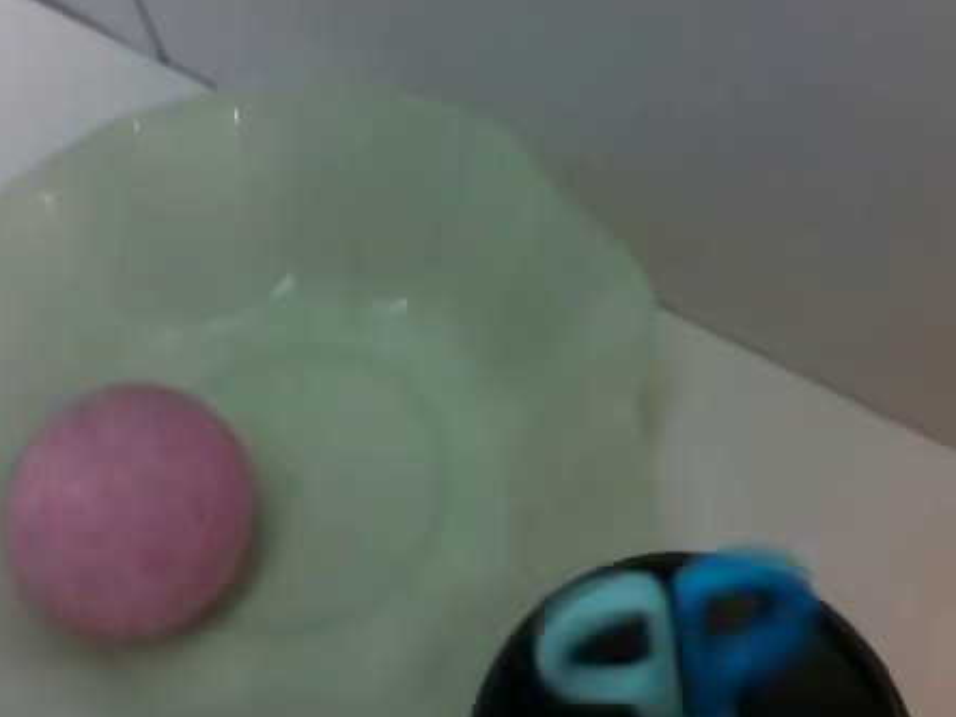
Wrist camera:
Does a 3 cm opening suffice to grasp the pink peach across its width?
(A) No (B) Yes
A
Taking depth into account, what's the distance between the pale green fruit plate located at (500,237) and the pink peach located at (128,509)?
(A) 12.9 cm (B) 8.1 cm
A
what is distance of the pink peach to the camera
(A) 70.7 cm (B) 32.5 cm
B
